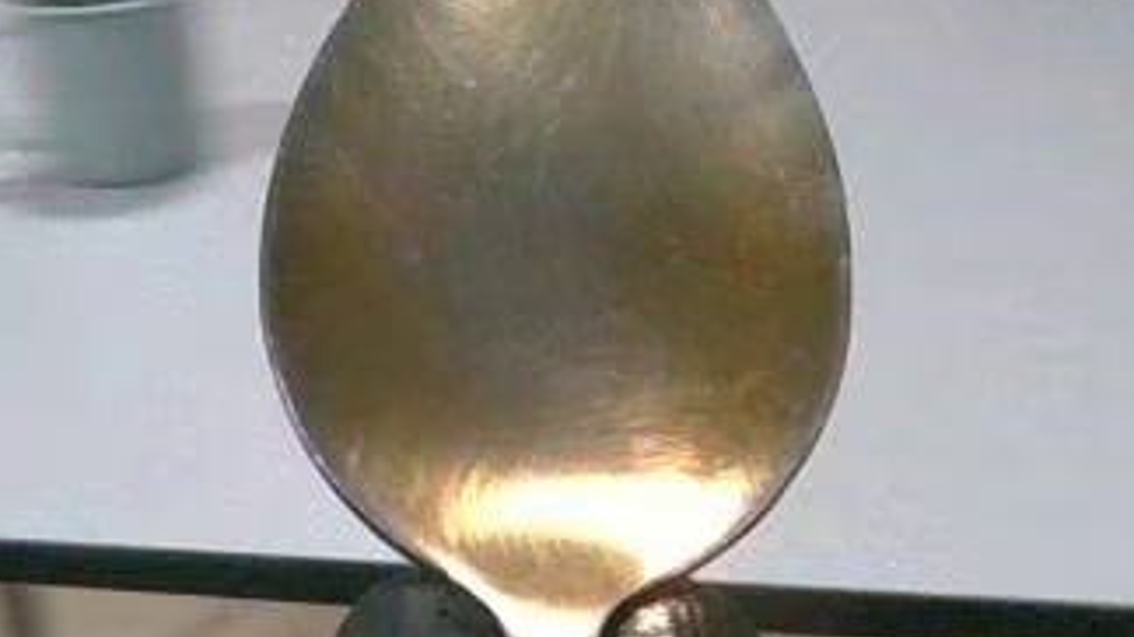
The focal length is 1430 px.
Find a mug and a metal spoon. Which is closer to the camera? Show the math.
Mug: pixel (89, 57), depth ≈ 56.3 cm
Metal spoon: pixel (554, 225), depth ≈ 11.3 cm
Depths: 11.3 < 56.3
Closer: metal spoon
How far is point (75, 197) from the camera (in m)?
0.58
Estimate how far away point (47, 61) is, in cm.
56.4
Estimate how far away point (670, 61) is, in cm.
11.4
